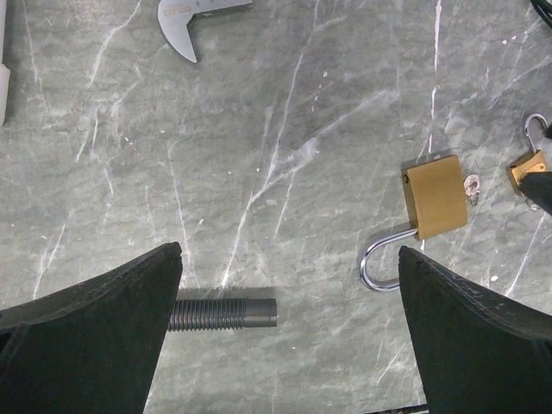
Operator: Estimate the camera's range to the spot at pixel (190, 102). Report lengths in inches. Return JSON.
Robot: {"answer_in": 11.5}
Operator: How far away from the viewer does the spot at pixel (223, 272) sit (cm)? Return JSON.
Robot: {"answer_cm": 31.8}
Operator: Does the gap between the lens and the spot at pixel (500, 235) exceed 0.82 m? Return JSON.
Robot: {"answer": false}
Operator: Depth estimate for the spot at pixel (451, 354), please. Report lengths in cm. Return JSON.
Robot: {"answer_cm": 9.3}
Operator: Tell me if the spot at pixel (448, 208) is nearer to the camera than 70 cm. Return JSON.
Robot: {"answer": true}
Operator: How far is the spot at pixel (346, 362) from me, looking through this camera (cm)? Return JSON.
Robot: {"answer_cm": 35.0}
